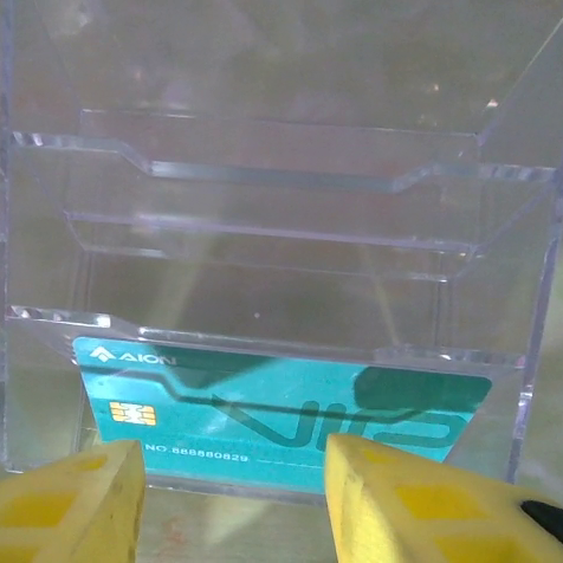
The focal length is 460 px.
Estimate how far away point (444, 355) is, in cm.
13.3
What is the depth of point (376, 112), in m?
0.138
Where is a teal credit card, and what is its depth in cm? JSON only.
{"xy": [220, 418], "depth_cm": 10.8}
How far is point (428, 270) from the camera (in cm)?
13.5
